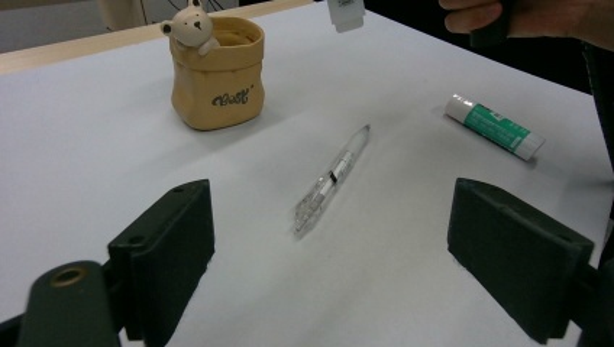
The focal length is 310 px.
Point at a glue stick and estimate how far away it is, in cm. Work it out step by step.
Location: (495, 126)
Edges: (448, 101), (536, 151)
Span in pixels = √((536 - 448)² + (151 - 101)²) = 101 px
Real span ≈ 9.6 cm
Distance from the camera = focal length · real span / span in pixels = 310 · 9.6 / 101 = 29.5 cm
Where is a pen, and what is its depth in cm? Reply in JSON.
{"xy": [333, 180], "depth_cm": 25.0}
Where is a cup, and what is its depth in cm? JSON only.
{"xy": [217, 71], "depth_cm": 24.9}
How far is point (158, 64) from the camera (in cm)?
36.0
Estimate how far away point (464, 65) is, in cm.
45.6
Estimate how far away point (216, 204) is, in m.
0.23
